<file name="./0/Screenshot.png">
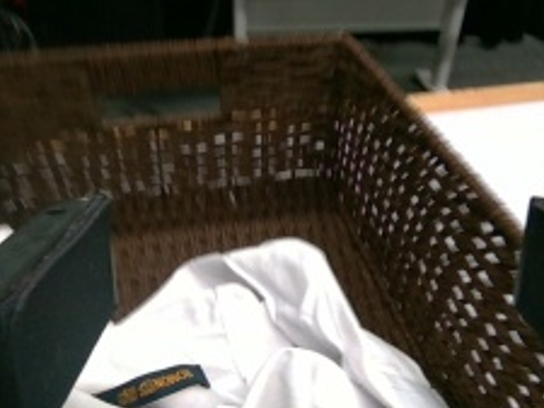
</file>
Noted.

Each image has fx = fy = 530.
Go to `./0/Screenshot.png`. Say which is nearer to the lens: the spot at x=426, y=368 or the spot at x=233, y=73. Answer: the spot at x=426, y=368
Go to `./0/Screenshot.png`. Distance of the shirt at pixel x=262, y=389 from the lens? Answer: 195 mm
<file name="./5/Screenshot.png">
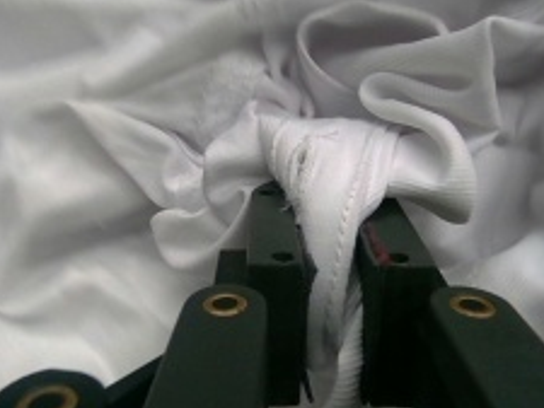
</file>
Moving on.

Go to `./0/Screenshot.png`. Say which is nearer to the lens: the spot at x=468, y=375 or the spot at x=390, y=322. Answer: the spot at x=468, y=375
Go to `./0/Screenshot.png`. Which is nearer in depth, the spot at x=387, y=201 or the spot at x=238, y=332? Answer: the spot at x=238, y=332
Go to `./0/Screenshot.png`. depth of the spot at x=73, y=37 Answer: 1640 mm
